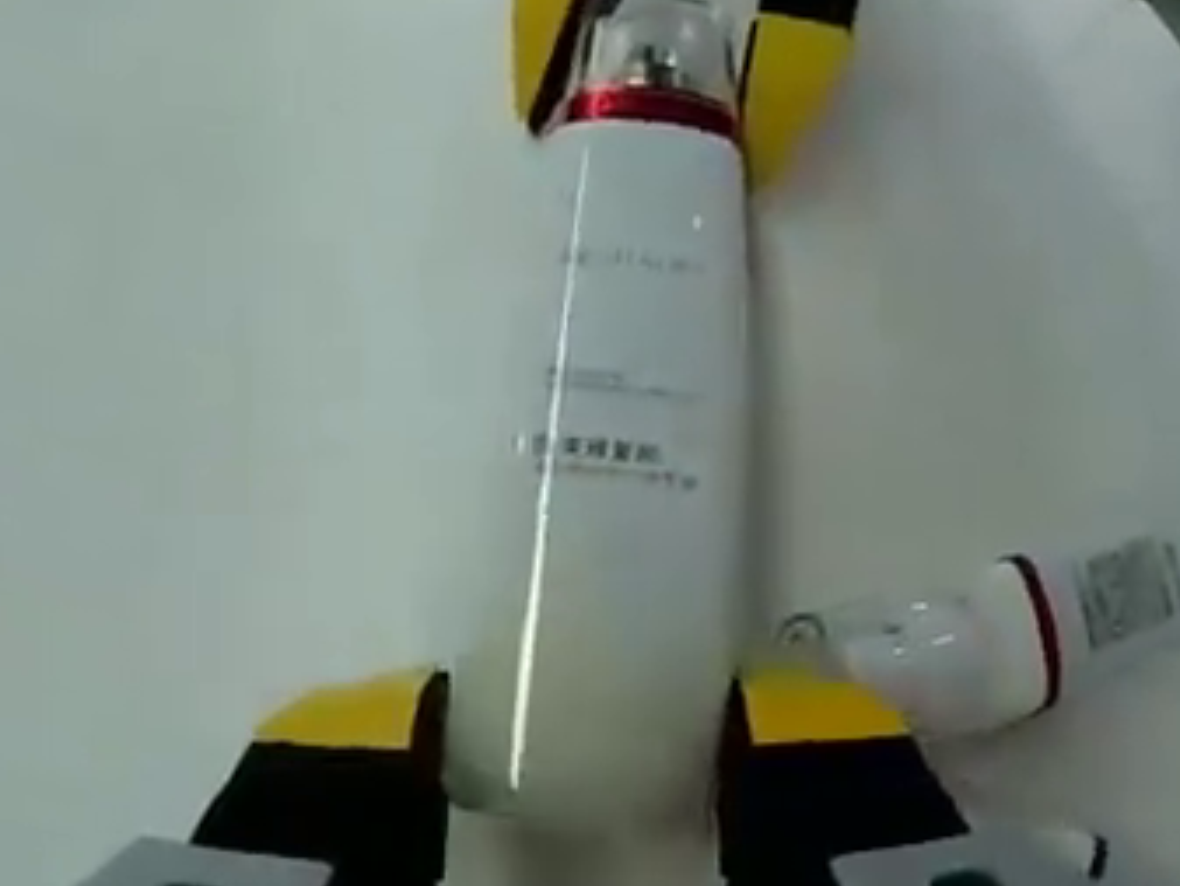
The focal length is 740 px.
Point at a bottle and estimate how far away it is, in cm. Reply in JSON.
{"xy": [597, 667], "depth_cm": 8.9}
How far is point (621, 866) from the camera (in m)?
0.104
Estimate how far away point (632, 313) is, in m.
0.122
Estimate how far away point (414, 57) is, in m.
0.208
